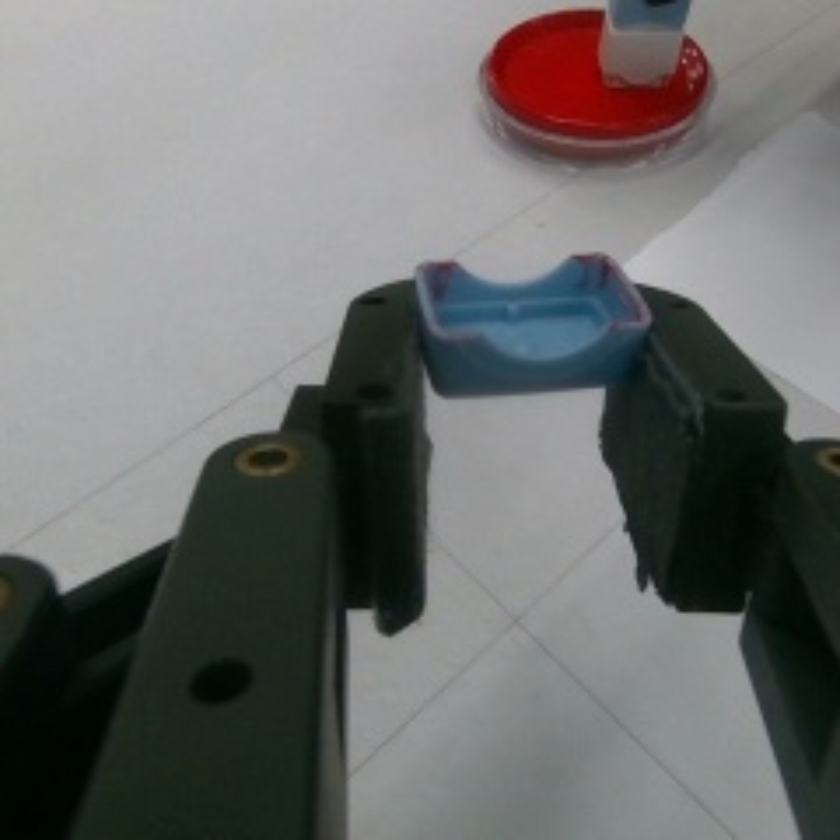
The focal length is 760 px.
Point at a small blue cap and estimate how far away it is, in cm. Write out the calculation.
Position in the image: (530, 327)
Endpoints: (423, 331), (650, 321)
Size in the image = √((650 − 423)² + (331 − 321)²) = 227 px
True size ≈ 3.1 cm
Distance from the camera = focal length × true size ÷ size in the image = 760 × 3.1 ÷ 227 = 10.4 cm
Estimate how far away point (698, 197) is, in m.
0.239
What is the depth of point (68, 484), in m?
0.184
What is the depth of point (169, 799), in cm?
4.6
